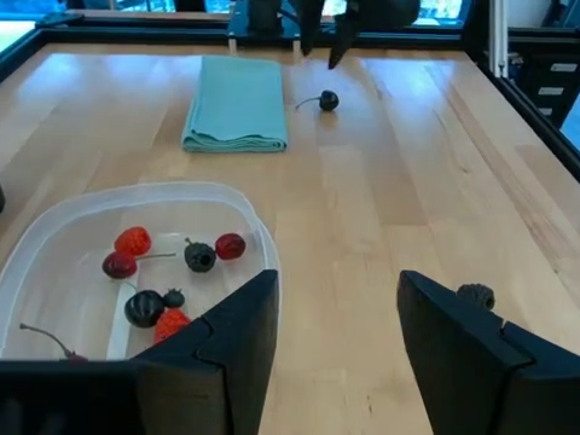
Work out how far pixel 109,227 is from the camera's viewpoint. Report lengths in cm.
~32.5 cm
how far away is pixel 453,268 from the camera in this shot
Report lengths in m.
~0.320 m
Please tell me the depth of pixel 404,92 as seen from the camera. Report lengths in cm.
~55.8 cm
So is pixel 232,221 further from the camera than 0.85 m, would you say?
nope
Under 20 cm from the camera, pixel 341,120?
nope
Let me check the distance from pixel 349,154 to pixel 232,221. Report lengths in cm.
~17.1 cm
